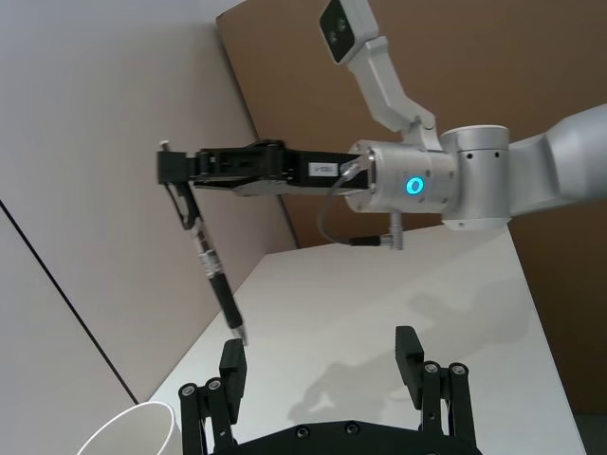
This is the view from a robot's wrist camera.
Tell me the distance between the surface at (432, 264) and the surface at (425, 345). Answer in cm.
About 19.8 cm

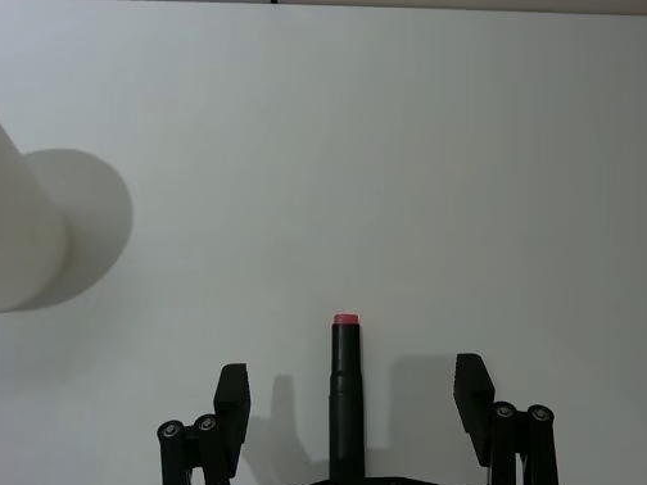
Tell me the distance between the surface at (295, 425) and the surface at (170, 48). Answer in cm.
About 24.5 cm

